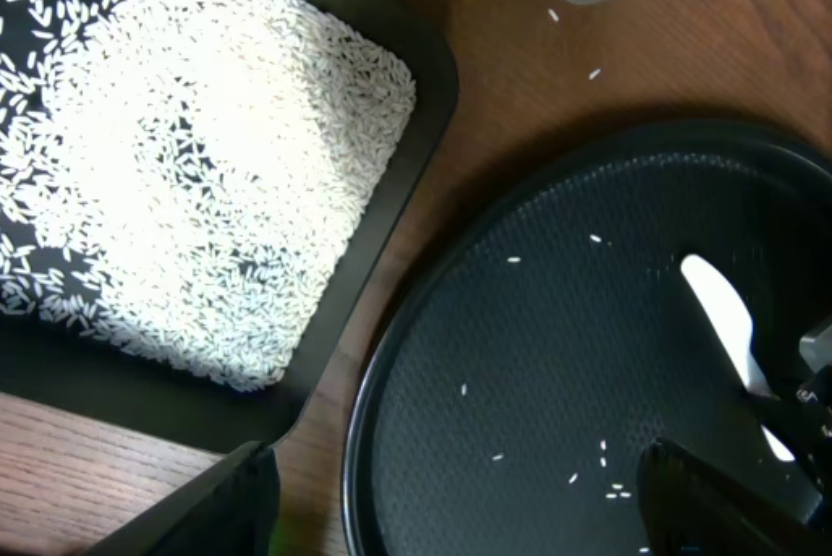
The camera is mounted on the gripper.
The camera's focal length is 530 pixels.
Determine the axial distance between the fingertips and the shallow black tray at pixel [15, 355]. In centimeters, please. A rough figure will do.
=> 10
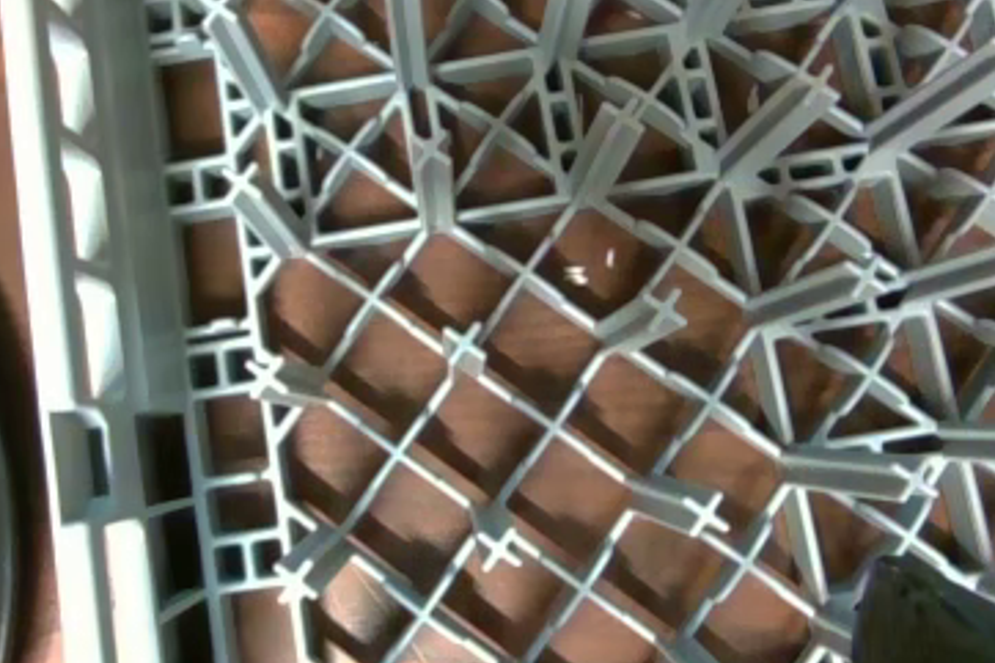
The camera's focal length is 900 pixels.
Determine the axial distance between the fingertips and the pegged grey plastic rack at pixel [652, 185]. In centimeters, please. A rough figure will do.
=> 23
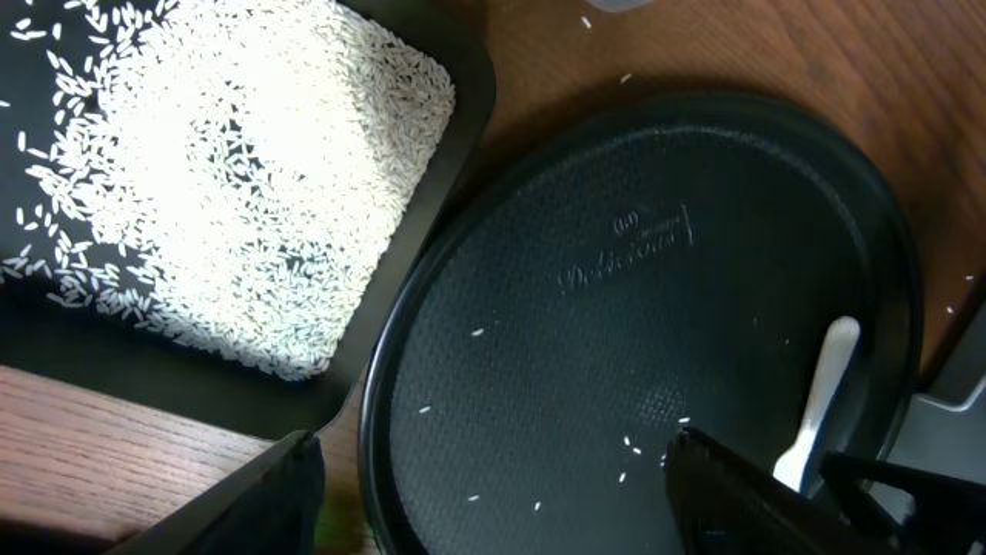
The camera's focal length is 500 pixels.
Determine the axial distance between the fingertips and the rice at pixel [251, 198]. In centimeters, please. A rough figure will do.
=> 14
